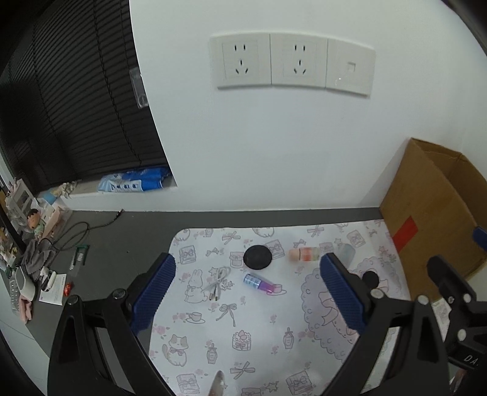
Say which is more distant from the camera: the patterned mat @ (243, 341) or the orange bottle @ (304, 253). orange bottle
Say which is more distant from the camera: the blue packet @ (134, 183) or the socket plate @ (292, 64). blue packet
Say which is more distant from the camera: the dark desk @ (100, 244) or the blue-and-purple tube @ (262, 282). dark desk
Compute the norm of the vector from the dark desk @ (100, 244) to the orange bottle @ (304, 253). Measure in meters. 0.524
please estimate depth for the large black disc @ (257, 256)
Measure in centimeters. 34.5
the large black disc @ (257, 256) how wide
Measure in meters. 0.056
